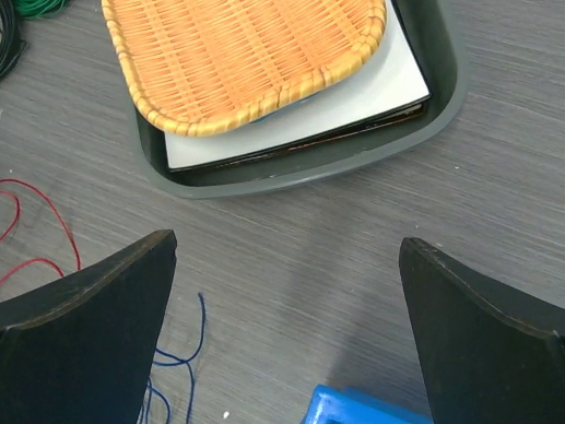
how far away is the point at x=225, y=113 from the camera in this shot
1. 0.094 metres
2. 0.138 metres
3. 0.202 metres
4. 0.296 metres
4
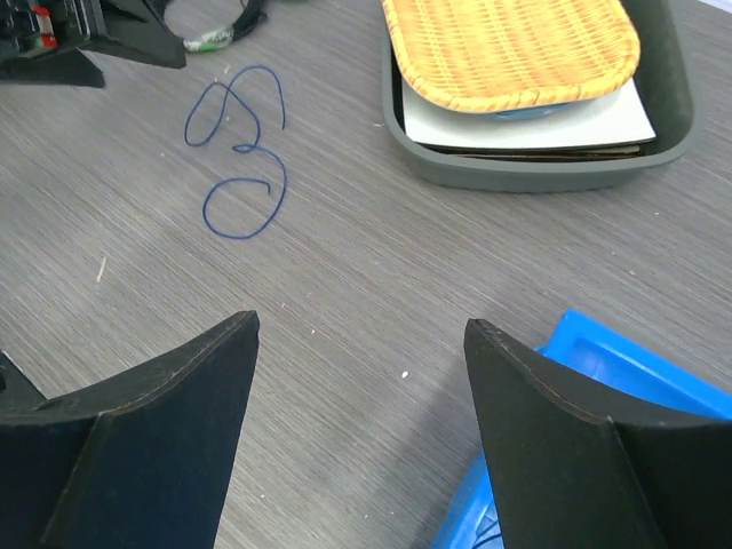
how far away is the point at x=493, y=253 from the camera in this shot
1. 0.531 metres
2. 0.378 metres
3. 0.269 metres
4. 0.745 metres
2
